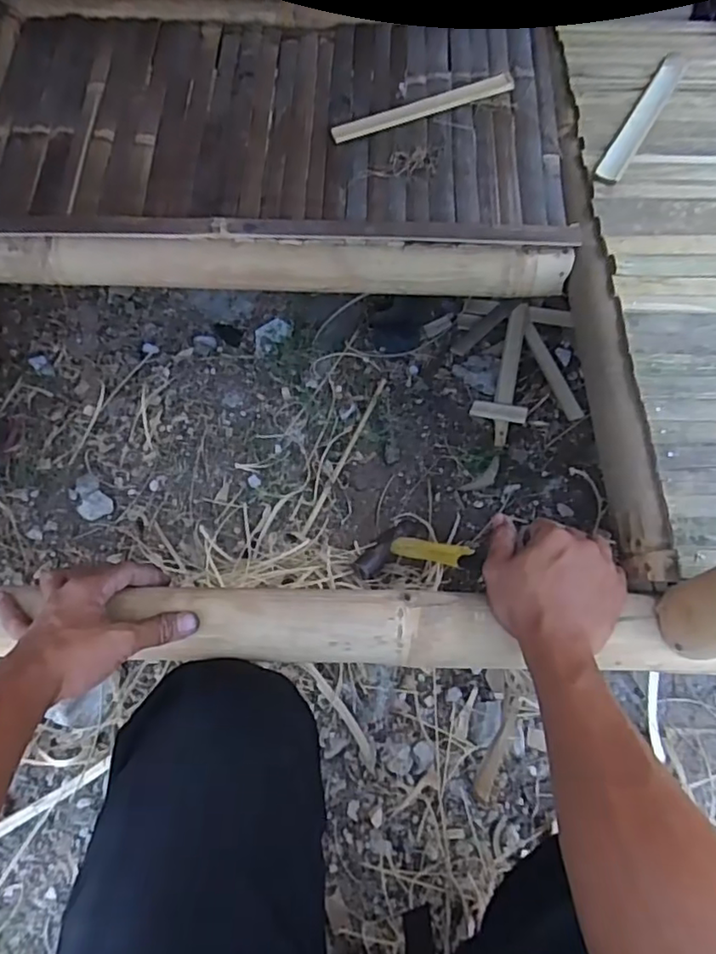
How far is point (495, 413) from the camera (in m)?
0.83
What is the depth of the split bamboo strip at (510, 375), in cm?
86.2
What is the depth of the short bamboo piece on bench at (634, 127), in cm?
73.0
